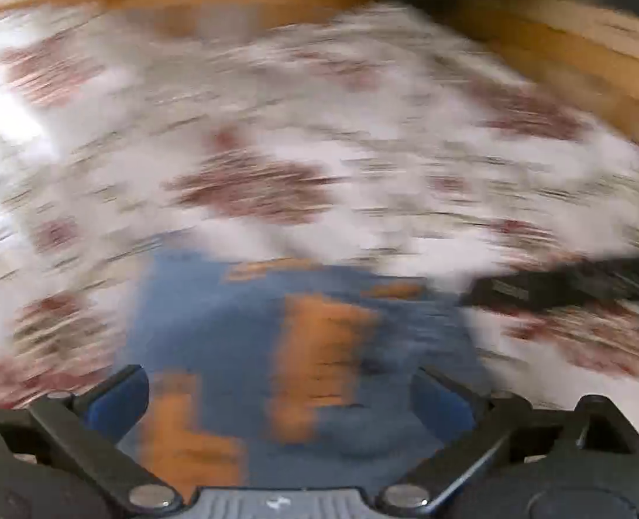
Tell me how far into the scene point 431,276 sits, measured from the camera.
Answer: The depth is 29.9cm.
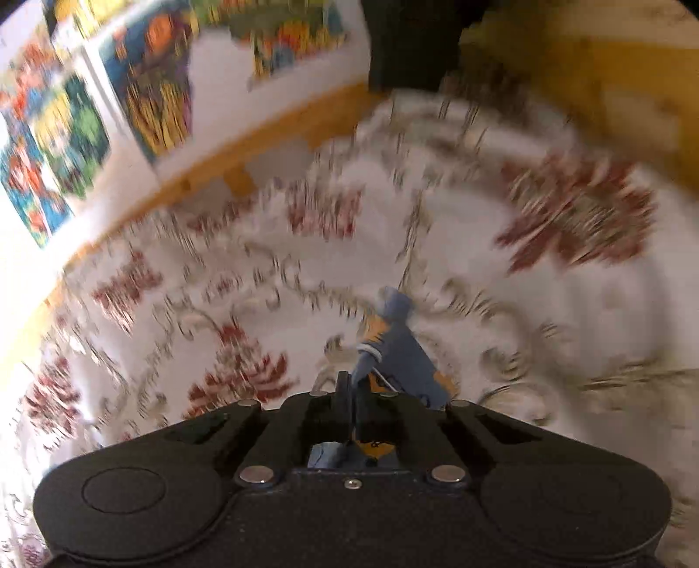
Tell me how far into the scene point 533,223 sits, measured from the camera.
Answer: The depth is 22.6cm.
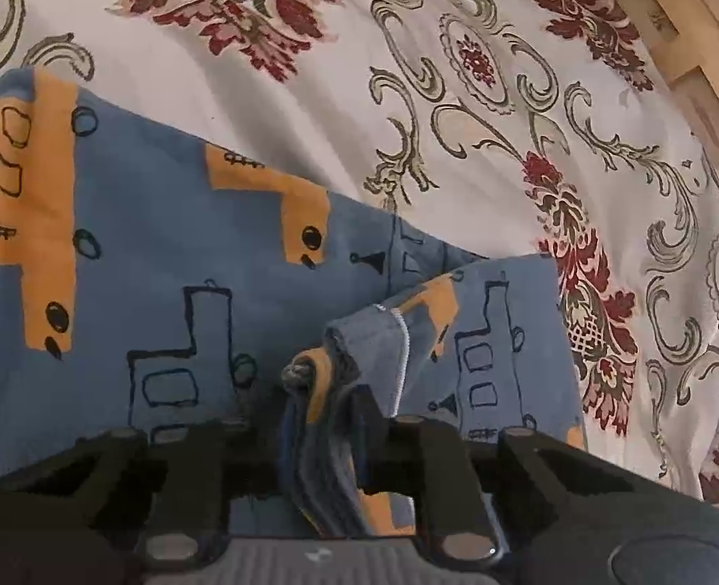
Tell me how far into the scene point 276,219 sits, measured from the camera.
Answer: The depth is 17.0cm.
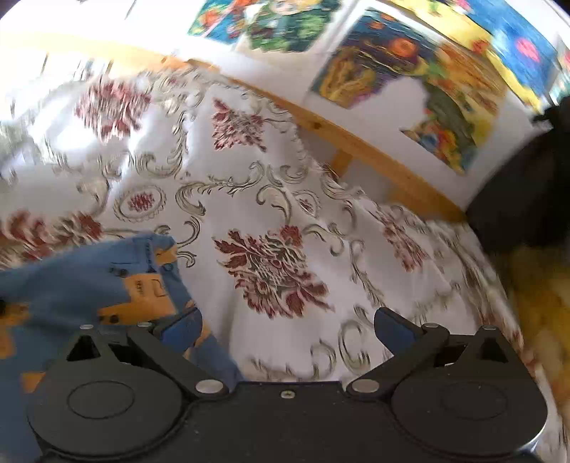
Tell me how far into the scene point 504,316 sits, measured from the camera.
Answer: The depth is 30.0cm.
